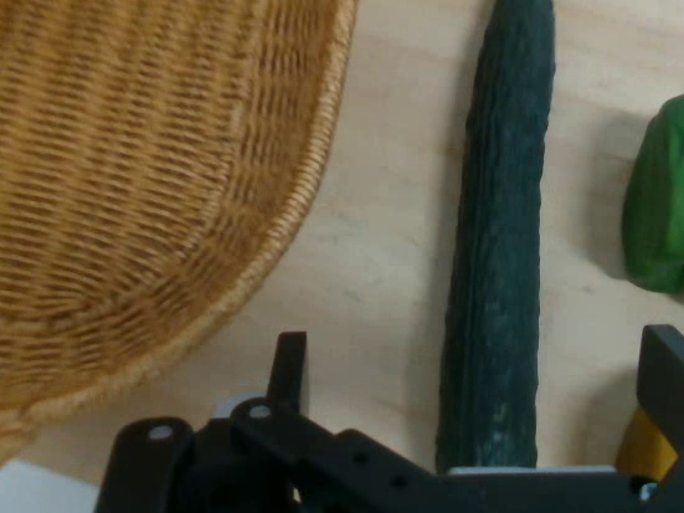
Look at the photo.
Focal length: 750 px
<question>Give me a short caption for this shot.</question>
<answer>A gripper reaches over a light wooden table with produce-like items and a woven basket on it.</answer>
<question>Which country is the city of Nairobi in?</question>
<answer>Kenya</answer>
<question>What distance is there between the spot at pixel (500, 494) and the cucumber located at (498, 254)? Roughly is fine.</question>
<answer>0.18 metres</answer>
<question>Determine whether the cucumber located at (498, 254) is positioned at a distance of less than 0.6 metres from the camera. Reply YES or NO.</question>
<answer>YES</answer>
<question>From the camera's point of view, which is nearer: the spot at pixel (490, 181) or the spot at pixel (196, 502)?</question>
<answer>The spot at pixel (196, 502)</answer>
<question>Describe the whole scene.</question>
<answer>A black gripper is at the bottom of the frame over a pale wooden surface. A long dark green cucumber lies between its fingers, with a tan woven basket on the left. On the right there's part of a green object near the edge and a bit of something yellow partly hidden by the gripper.</answer>
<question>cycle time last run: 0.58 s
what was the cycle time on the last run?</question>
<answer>0.58 s</answer>
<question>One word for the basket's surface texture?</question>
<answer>woven</answer>
